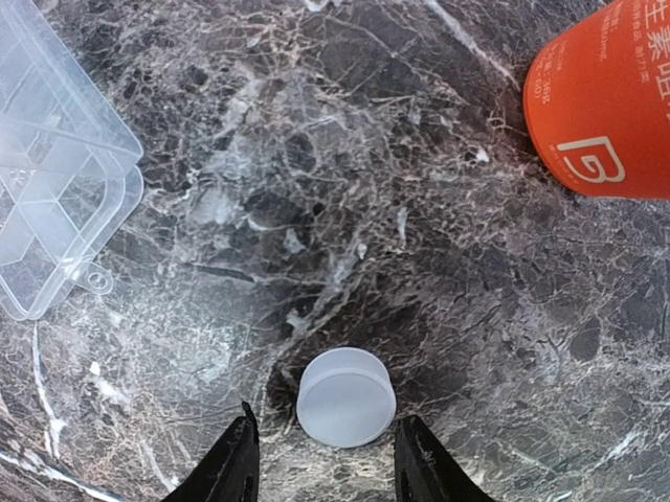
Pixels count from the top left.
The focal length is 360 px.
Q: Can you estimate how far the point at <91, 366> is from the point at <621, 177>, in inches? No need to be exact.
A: ~7 inches
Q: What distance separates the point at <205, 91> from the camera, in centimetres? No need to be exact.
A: I'd say 9 centimetres.
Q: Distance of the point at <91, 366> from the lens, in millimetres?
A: Estimated at 107 millimetres.
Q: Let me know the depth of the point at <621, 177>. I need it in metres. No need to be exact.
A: Looks like 0.06 metres.
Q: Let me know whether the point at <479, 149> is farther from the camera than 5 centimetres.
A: yes
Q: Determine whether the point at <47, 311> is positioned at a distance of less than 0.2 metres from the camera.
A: yes
